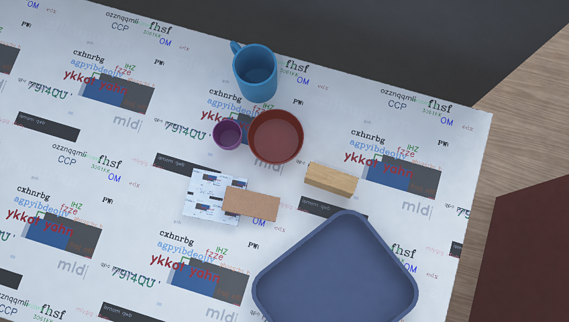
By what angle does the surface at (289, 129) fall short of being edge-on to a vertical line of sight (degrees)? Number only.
89

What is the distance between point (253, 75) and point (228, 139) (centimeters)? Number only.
14.4

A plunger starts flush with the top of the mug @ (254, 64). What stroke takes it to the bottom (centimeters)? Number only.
10.3

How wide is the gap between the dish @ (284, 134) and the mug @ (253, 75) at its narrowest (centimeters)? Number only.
2.9

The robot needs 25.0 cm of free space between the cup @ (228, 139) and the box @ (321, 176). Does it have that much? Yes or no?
no

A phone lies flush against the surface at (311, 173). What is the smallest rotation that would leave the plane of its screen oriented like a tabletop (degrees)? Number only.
0

